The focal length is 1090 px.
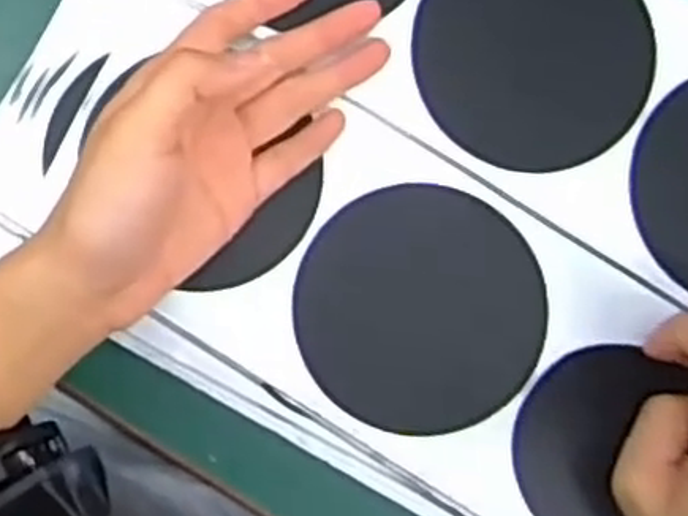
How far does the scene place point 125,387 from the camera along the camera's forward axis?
0.493 meters

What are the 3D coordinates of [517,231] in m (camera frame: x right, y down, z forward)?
(0.064, -0.011, 0.440)

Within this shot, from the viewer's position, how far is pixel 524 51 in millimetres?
443

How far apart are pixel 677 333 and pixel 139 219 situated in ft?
0.624

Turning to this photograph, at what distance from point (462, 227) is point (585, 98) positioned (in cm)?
6.9

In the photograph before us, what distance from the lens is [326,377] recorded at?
43.0 centimetres

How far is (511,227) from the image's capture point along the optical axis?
441 millimetres

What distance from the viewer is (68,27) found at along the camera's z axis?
1.493 ft

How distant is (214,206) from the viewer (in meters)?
0.405

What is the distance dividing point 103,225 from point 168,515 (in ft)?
0.771

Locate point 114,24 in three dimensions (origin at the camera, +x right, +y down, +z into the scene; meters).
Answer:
(-0.097, -0.099, 0.447)

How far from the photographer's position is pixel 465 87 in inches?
17.20

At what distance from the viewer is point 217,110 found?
1.328 ft

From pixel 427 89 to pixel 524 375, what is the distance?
0.379 feet

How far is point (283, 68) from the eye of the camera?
0.422 meters

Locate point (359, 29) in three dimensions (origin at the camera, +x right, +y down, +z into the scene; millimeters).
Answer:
(4, -88, 421)
